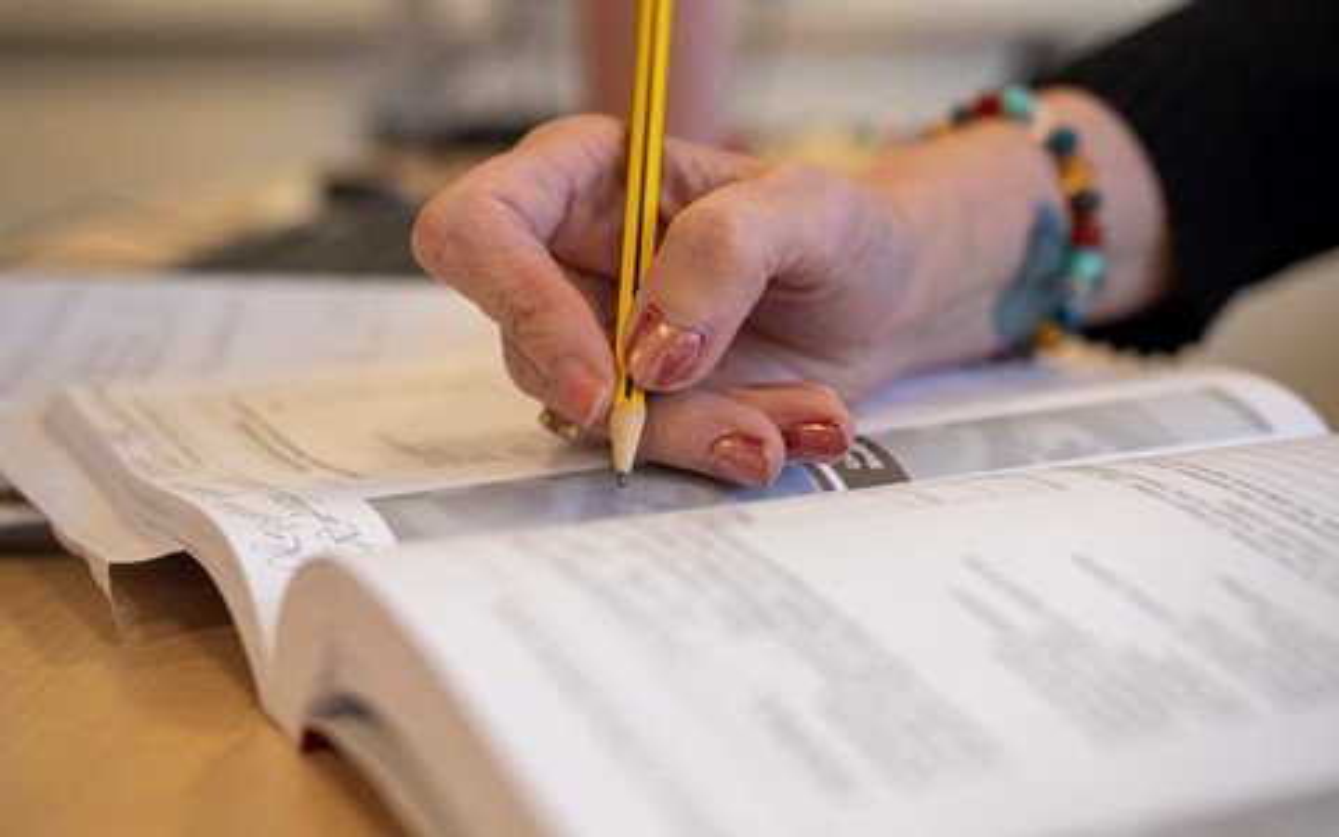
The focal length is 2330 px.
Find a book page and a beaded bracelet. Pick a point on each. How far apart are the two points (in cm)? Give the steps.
Book page: pixel (511, 464), depth ≈ 46.0 cm
Beaded bracelet: pixel (1078, 202), depth ≈ 58.0 cm
Gap in the image plane ≈ 14.7 cm
Depth gap = 58.0 - 46.0 = 12.0 cm
Straight-line distance = √(gap in the image plane² + depth gap²) = √(14.7² + 12.0²) = 19.0 cm
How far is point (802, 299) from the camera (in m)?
0.495
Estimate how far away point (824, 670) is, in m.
0.353
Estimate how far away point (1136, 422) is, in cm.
49.3
